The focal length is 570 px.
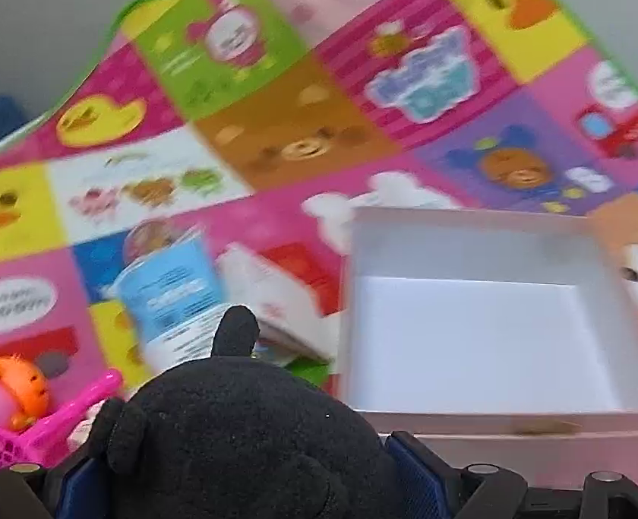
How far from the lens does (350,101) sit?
0.709 meters

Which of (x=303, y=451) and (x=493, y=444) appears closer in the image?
(x=303, y=451)

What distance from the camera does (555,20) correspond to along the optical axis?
686mm

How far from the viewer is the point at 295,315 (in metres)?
0.389

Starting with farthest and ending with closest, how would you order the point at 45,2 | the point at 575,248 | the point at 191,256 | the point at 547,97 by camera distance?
the point at 45,2, the point at 547,97, the point at 575,248, the point at 191,256

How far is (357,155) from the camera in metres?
0.648

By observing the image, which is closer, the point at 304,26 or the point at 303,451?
the point at 303,451

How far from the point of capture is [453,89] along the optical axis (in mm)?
690

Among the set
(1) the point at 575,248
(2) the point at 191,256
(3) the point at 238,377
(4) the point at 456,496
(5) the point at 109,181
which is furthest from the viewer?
(5) the point at 109,181

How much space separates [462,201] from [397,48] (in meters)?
0.253

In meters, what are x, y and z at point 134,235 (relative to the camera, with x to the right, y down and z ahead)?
(-0.147, -0.021, 0.436)

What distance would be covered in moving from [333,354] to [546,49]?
0.541 meters

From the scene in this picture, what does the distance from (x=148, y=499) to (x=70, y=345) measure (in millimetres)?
330

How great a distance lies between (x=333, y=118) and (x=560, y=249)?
1.190ft

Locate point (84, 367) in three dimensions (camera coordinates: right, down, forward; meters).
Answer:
(-0.168, 0.077, 0.377)

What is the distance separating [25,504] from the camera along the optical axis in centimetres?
7.1

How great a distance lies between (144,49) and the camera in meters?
0.765

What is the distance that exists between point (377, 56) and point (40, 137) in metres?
0.466

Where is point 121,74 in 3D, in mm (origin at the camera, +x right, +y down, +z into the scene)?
(-281, -276, 764)

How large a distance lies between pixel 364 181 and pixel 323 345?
0.841 ft

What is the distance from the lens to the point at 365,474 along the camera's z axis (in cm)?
10.8

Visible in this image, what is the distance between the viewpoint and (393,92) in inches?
27.60

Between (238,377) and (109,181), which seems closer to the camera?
(238,377)
